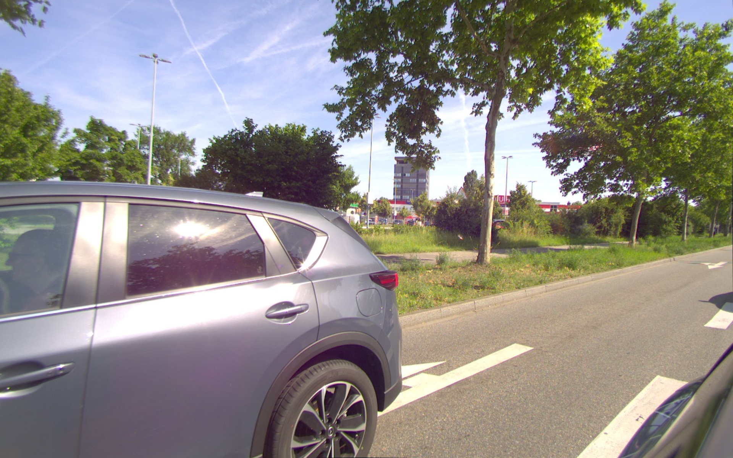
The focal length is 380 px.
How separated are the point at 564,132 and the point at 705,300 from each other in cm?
1377

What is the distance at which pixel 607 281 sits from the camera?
10603 millimetres

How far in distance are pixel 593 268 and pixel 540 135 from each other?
11.3 meters

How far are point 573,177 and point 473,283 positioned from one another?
17.9 metres

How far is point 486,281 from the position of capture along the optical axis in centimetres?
819

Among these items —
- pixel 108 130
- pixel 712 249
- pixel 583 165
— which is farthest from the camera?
pixel 108 130

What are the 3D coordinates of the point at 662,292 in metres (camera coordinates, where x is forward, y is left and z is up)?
(8.91, -7.09, -1.53)

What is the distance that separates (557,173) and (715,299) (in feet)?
53.6

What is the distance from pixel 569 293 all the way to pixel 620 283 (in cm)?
293

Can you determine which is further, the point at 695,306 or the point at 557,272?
the point at 557,272

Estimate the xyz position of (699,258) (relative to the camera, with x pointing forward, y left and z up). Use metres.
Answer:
(18.79, -16.74, -1.63)

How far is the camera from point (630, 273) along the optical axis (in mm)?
12316

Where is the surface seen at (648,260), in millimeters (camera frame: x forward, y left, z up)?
(15237, -11517, -1375)

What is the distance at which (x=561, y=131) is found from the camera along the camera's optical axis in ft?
74.3

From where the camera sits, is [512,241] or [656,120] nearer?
[656,120]

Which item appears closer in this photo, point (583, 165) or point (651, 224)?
point (583, 165)

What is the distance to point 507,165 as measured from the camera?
209 ft

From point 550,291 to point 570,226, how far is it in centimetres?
2657

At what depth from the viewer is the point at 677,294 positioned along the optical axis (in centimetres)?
848

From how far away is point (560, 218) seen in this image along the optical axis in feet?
103

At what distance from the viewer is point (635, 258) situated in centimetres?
1455

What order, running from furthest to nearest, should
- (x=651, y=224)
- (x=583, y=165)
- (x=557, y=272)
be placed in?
(x=651, y=224)
(x=583, y=165)
(x=557, y=272)

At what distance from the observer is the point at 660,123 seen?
771 inches
